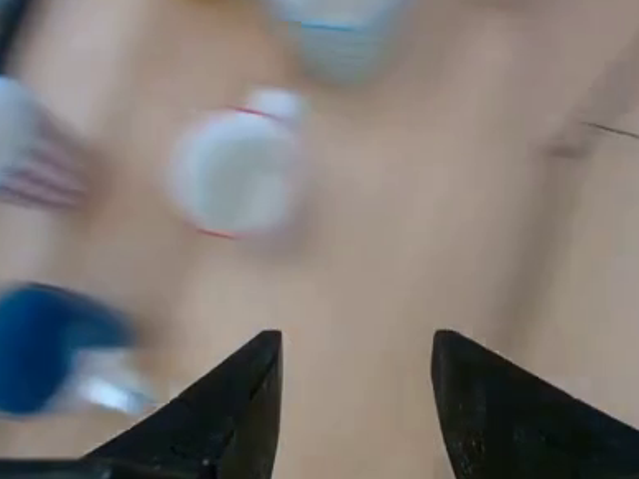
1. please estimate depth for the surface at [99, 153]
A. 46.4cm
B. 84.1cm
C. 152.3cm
A
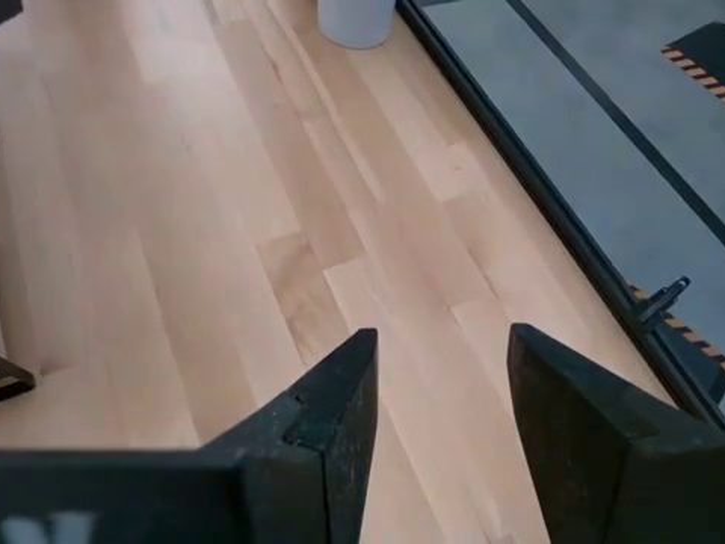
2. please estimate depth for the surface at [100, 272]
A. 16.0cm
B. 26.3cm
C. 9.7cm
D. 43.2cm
D
